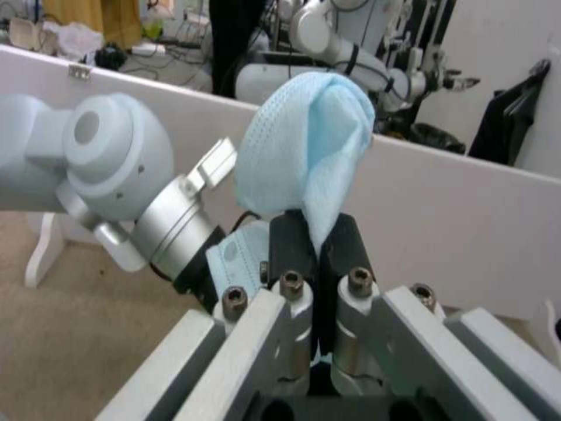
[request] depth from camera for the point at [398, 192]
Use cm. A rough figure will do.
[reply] I'd say 82 cm.
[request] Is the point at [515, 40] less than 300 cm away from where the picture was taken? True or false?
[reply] True.
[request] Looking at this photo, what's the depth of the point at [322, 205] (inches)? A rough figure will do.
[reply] Roughly 4 in from the viewpoint.
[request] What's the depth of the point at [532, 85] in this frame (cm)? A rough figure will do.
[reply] Somewhere near 119 cm.
